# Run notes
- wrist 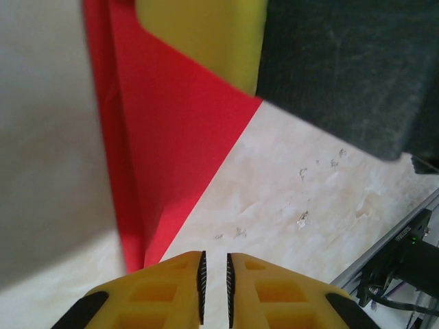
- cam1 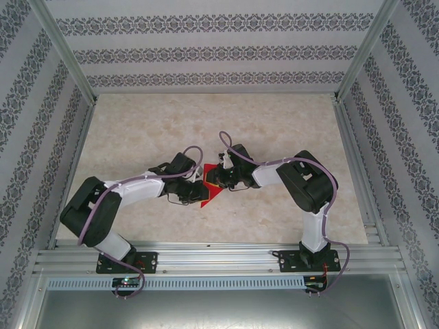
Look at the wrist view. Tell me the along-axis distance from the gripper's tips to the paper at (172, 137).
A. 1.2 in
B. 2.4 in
A
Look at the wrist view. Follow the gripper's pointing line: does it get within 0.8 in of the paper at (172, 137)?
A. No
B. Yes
A
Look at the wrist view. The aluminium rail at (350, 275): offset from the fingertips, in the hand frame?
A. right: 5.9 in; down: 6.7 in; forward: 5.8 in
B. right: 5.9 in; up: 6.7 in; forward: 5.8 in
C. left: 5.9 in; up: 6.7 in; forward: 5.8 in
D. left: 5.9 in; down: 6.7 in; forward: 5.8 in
A
